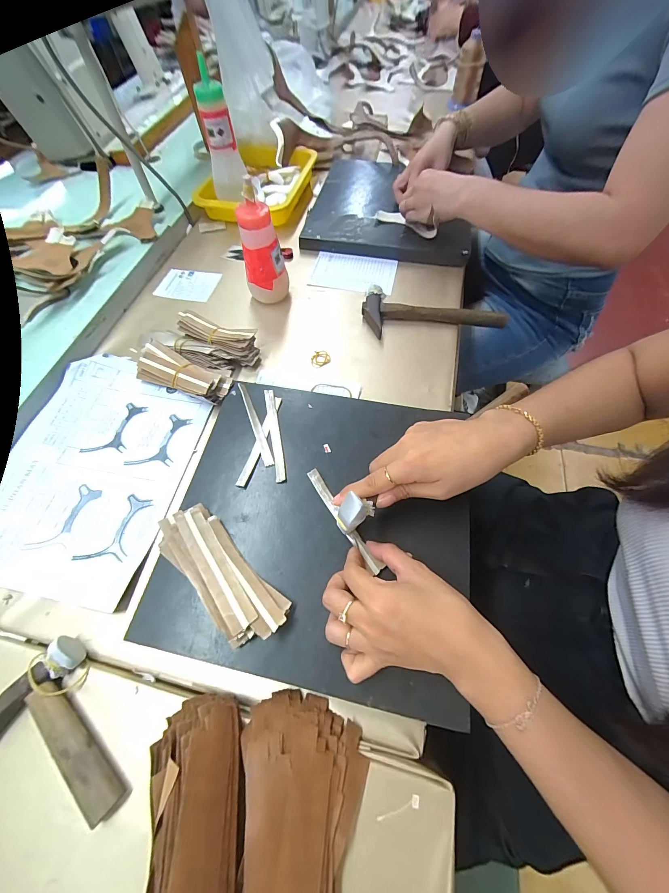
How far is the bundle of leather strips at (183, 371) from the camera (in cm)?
43.2
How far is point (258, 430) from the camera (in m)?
0.383
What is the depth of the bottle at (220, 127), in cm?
55.0
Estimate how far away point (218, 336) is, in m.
0.442
